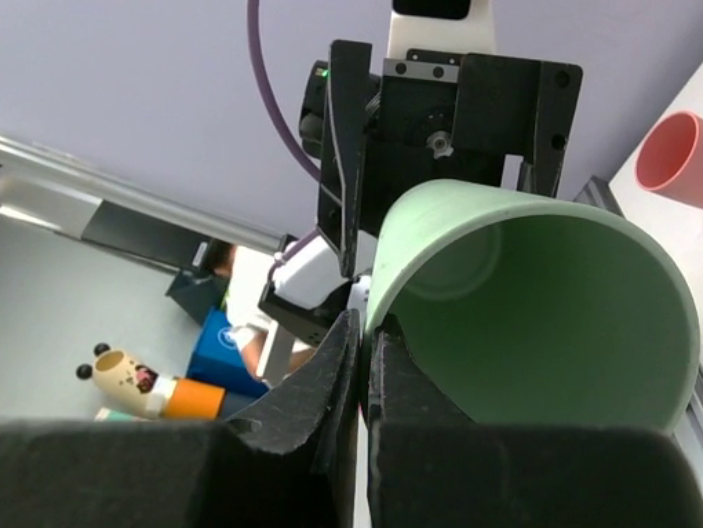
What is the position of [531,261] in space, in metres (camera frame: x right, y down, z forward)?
(0.075, -0.001, 0.222)

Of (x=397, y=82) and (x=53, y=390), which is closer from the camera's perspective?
(x=397, y=82)

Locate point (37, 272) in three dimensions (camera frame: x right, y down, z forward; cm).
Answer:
(-217.2, 5.5, 389.8)

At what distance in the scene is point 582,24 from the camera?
2.145ft

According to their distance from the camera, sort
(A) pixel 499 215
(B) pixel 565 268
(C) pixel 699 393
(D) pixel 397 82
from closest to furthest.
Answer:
(A) pixel 499 215 → (B) pixel 565 268 → (D) pixel 397 82 → (C) pixel 699 393

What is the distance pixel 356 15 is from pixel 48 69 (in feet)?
1.47

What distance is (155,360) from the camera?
3708 millimetres

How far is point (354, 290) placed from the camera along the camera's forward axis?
2.004 feet

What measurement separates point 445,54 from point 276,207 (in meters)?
0.62

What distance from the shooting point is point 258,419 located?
0.08 m

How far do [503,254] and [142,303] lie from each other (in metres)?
4.00

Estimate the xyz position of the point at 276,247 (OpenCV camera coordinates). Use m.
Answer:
(-0.120, -0.027, 0.887)

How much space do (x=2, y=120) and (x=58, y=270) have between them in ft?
11.32

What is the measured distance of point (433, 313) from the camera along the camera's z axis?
0.24m

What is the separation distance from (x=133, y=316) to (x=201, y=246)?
3.16 m

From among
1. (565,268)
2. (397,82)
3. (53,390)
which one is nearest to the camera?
(565,268)

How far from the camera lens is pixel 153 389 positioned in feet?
10.34

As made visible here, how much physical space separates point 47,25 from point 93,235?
14.41 inches

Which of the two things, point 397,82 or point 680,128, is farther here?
point 680,128

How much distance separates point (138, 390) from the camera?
10.297 ft

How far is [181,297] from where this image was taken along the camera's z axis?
3793 mm

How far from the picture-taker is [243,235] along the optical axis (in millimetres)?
882
